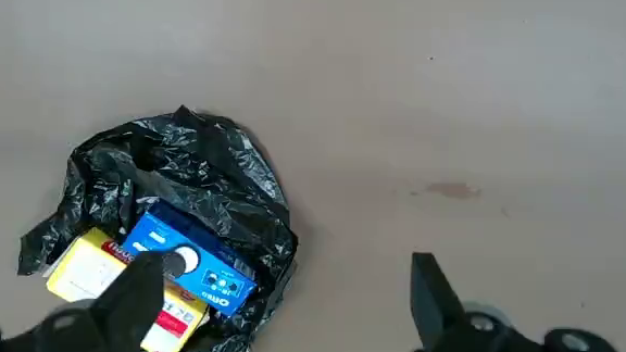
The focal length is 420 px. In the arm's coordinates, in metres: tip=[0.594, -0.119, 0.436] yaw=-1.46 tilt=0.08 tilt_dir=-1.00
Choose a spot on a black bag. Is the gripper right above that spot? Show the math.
Black bag: pixel (187, 159)
Going straight down, the gripper lands at: (290, 129)
Offset right in the picture ≈ -0.123 m
Offset up in the picture ≈ -0.026 m
Picture right, in the arm's axes = (cos(yaw), sin(yaw)) = (cos(-1.46), sin(-1.46)) = (0.111, -0.994)
Picture up, in the arm's axes = (-sin(yaw), cos(yaw)) = (0.994, 0.111)
Move = offset right * picture right + offset up * picture up = -0.123 * (0.111, -0.994) + (-0.026) * (0.994, 0.111) = (-0.039, 0.119) m
New position = tip + move = (0.594, -0.119) + (-0.039, 0.119) = (0.555, 0.000) m
Length of the move = sqrt((-0.039)^2 + 0.119^2) = 0.125 m
Lined up (within 0.02 m)? 0.125 >= 0.02, so no
